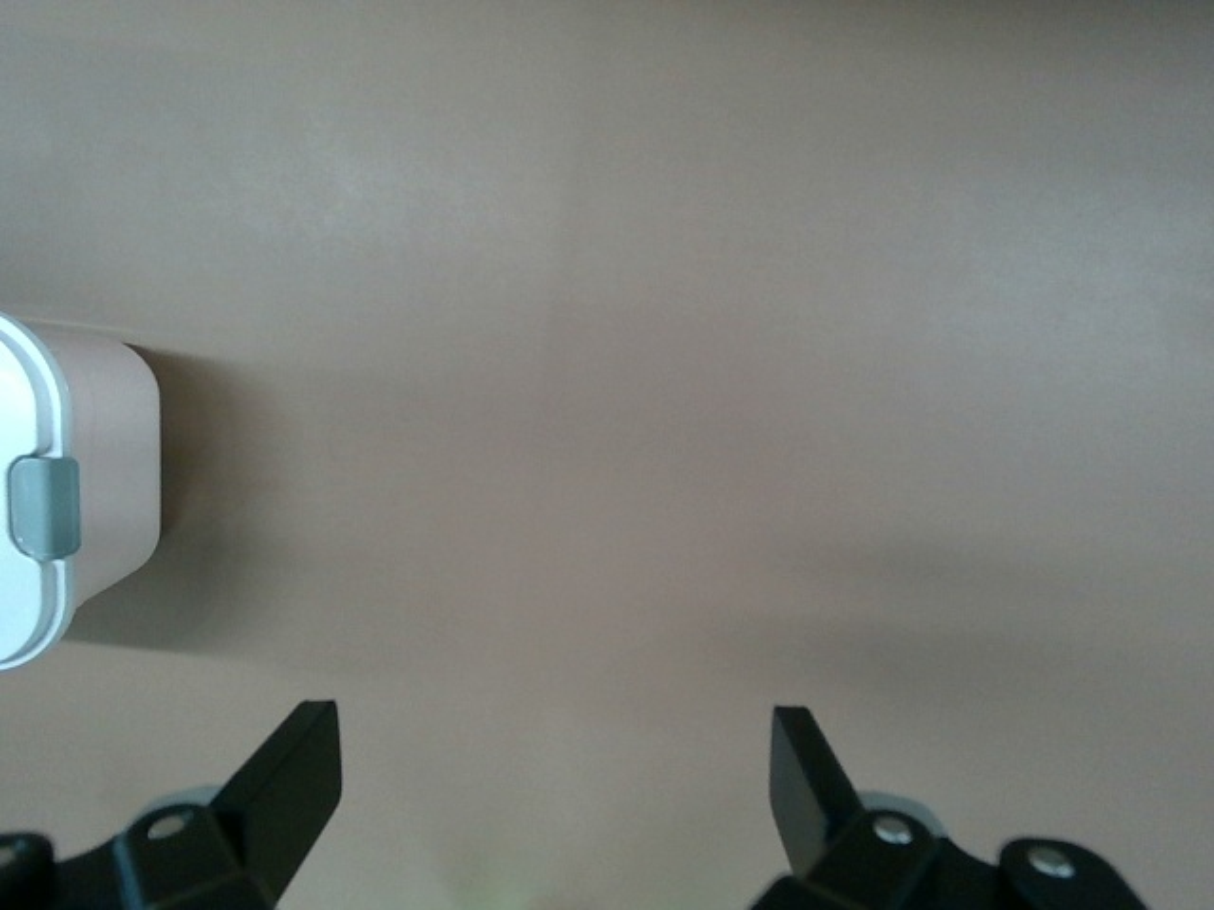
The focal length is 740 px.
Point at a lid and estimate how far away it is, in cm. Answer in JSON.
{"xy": [40, 473], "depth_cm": 44.3}
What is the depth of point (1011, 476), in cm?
57.6
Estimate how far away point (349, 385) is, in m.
0.585
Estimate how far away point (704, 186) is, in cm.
54.9
